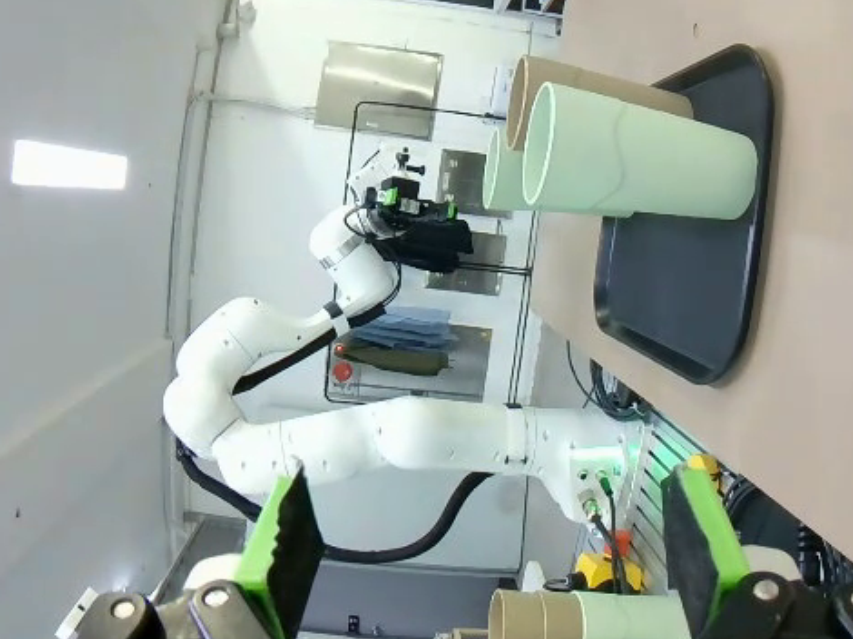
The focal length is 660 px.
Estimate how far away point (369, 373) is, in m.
4.29
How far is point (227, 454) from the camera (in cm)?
92.7
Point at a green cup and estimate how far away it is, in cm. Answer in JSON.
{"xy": [648, 162], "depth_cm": 42.4}
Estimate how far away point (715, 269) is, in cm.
49.5
